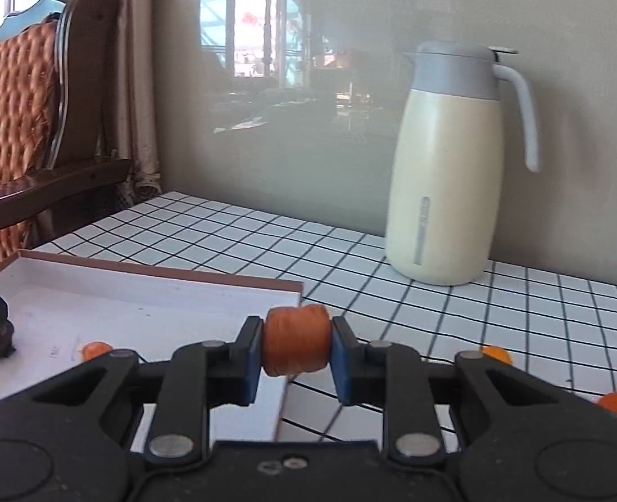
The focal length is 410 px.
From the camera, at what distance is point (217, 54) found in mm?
657

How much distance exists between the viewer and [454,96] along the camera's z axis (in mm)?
398

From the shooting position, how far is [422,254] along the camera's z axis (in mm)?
461

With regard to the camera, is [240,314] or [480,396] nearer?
[480,396]

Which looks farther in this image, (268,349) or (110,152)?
(110,152)

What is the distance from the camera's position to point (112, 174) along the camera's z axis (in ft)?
2.280

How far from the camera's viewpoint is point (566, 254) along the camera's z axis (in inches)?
20.27

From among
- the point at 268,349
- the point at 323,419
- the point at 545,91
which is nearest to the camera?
the point at 268,349

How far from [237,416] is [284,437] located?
0.039m

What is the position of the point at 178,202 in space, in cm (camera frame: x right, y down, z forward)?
(-22.5, -8.3, 70.5)

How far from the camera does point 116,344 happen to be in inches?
13.64

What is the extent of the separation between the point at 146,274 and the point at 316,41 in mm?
420

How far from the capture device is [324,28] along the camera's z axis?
56.3 centimetres

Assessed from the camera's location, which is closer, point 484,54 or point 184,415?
point 184,415

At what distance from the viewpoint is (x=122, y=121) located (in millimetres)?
721

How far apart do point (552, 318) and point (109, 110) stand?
80.4cm

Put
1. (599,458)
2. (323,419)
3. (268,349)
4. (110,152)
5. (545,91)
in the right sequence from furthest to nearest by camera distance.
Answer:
(110,152)
(545,91)
(323,419)
(268,349)
(599,458)

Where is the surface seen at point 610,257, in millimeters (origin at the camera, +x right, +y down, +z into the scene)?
(429, 16, 485)

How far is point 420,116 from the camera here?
42.7 centimetres

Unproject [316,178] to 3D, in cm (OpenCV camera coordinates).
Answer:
(1.3, -11.3, 65.6)

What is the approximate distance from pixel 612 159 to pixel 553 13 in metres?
0.207

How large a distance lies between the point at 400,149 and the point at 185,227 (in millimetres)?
330

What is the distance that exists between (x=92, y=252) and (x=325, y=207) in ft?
1.176
